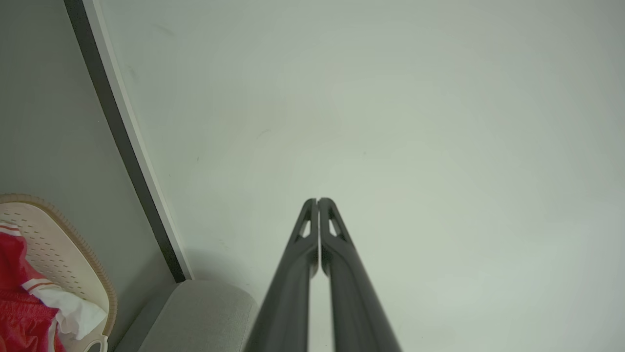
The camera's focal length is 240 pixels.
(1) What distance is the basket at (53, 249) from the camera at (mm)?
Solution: ~352 mm
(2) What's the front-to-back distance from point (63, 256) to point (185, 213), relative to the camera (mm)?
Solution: ~344 mm
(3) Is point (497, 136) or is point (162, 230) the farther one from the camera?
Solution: point (162, 230)
